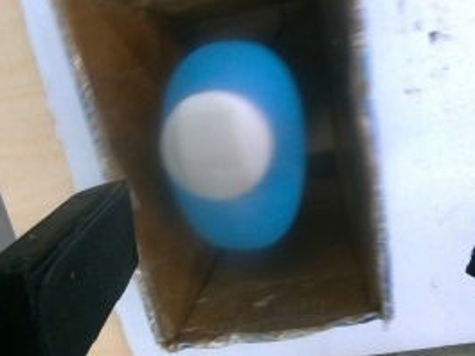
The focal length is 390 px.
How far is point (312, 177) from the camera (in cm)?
31.0
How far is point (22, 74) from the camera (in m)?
0.328
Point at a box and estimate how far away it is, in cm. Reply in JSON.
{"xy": [144, 6], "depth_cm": 20.1}
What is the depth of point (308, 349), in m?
0.344
